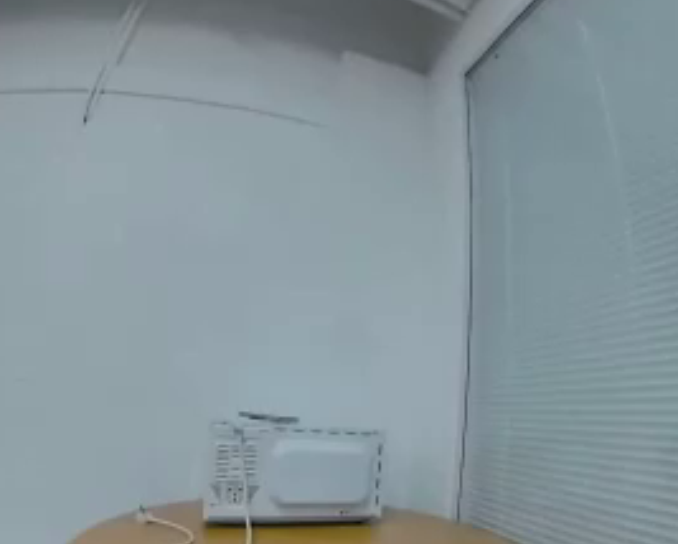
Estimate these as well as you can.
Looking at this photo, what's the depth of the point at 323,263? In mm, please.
Estimated at 1245 millimetres.
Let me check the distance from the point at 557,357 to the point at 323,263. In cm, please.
Roughly 74.1 centimetres.
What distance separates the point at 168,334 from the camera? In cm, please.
Roughly 105.7 centimetres from the viewpoint.
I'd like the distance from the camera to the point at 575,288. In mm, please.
Around 774 millimetres.
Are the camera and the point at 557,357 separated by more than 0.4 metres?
Yes
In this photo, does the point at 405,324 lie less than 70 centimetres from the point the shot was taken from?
No
